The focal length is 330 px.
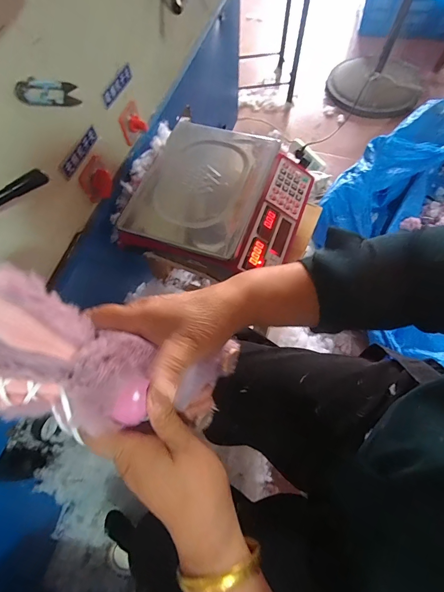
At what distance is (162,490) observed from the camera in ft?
0.751

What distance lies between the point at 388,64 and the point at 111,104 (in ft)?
4.985

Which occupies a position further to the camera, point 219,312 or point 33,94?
point 33,94

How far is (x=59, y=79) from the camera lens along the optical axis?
0.444 m

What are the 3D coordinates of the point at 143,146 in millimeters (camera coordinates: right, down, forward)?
(-160, -305, 668)

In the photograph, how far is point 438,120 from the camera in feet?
4.198

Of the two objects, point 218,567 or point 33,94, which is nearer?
point 218,567

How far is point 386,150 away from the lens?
1.188 m

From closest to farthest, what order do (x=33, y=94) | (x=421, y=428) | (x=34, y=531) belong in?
(x=421, y=428) < (x=33, y=94) < (x=34, y=531)

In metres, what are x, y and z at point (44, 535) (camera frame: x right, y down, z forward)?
(-0.370, 0.499, 0.687)

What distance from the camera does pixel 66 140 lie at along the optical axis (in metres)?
0.505

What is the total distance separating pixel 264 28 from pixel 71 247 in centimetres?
191.7

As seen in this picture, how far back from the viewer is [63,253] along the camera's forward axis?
0.535 meters

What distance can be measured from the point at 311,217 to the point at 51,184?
1.631 ft

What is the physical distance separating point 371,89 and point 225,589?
6.002 ft

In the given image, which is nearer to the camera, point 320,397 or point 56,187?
point 320,397

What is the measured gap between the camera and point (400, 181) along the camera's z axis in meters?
1.185

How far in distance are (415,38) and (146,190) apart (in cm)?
194.1

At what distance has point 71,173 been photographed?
0.506m

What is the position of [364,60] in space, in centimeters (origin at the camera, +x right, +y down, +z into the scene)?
(67.5, -111.7, 155.8)

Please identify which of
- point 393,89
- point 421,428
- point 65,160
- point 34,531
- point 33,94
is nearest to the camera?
point 421,428

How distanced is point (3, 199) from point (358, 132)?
149.5 centimetres

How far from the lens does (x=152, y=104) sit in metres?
0.686
